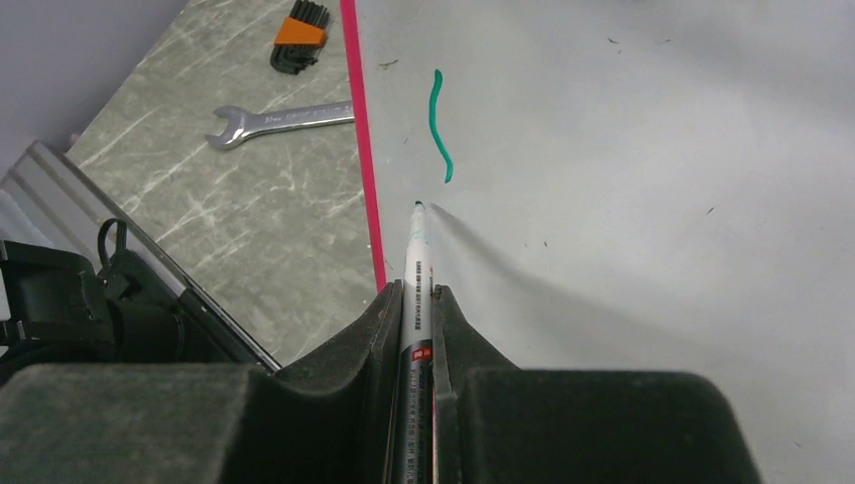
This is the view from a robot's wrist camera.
How far off is the steel wrench at pixel column 250, row 125 from the hand's fingertips? Report lengths in cm. -> 33.1 cm
Which of these is nearer to the robot's fingertips: the whiteboard at pixel column 642, row 211 or the marker at pixel column 413, row 392? -> the marker
